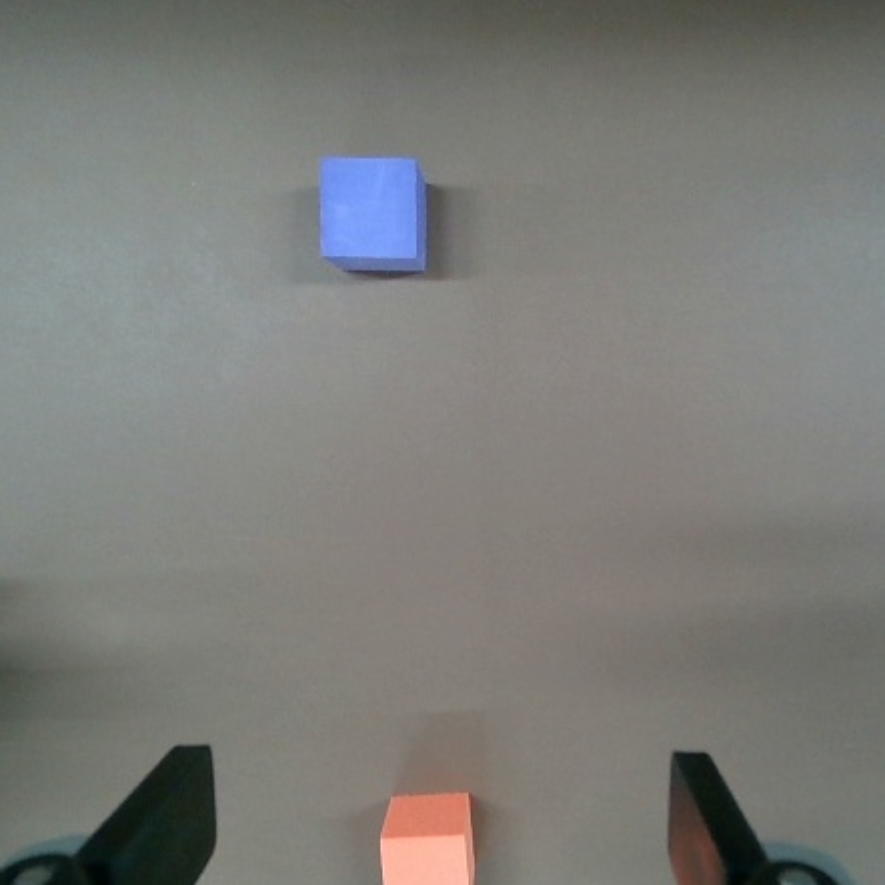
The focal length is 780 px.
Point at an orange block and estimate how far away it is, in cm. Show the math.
Position in the image: (425, 855)
Edges: (381, 858), (473, 854)
Span in the image = √((473 - 381)² + (858 - 854)²) = 92 px
Physical span ≈ 6.5 cm
Depth = focal length × physical span / span in the image = 780 × 6.5 / 92 = 55.1 cm
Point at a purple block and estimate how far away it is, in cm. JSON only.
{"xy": [375, 213], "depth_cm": 47.5}
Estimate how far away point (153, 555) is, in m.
0.57
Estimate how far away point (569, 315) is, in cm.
54.4
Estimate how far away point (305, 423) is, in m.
0.55
